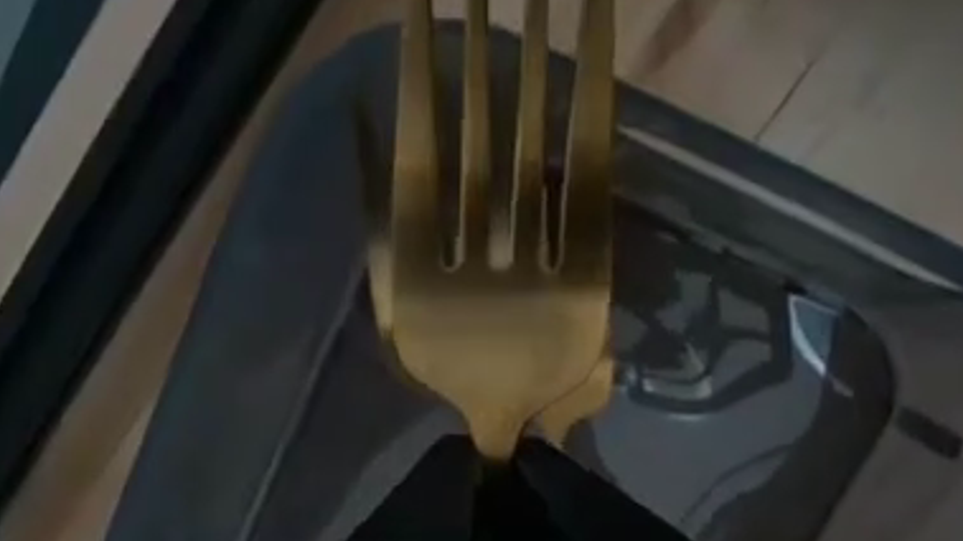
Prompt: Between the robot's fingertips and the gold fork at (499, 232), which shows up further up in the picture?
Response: The gold fork at (499, 232) is further up in the picture.

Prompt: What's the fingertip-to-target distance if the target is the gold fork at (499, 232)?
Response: The fingertips are 33 millimeters from the gold fork at (499, 232).

